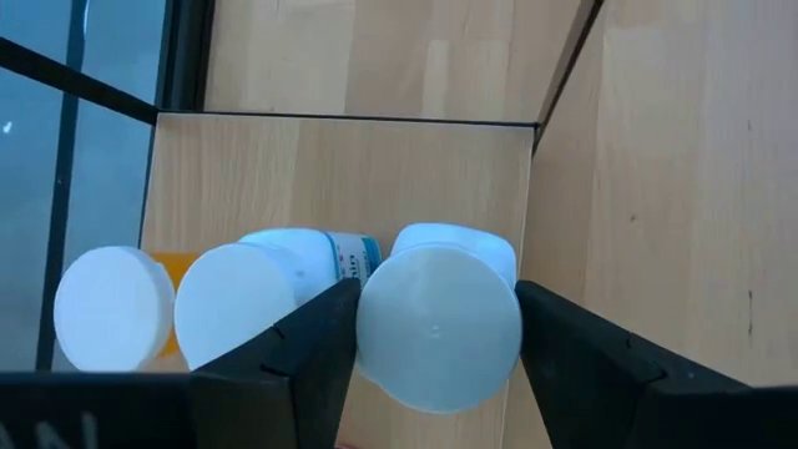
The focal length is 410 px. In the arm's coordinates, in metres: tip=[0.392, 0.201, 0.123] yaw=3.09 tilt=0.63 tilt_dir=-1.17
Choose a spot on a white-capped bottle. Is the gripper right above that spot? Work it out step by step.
White-capped bottle: pixel (439, 317)
Going straight down, the gripper lands at: (439, 298)
Gap right in the image ≈ 0.003 m
Gap up in the image ≈ -0.005 m
Image right, in the arm's axes = (cos(yaw), sin(yaw)) = (cos(3.09), sin(3.09)) = (-0.999, 0.052)
Image up, in the arm's axes = (-sin(yaw), cos(yaw)) = (-0.052, -0.999)
Move = gap right × image right + gap up × image up = 0.003 × (-0.999, 0.052) + (-0.005) × (-0.052, -0.999) = (-0.003, 0.005) m
New position = tip + move = (0.392, 0.201) + (-0.003, 0.005) = (0.389, 0.206) m
Length of the move = √((-0.003)² + 0.005²) = 0.006 m
Lined up (within 0.02 m)? 0.006 < 0.02, so yes
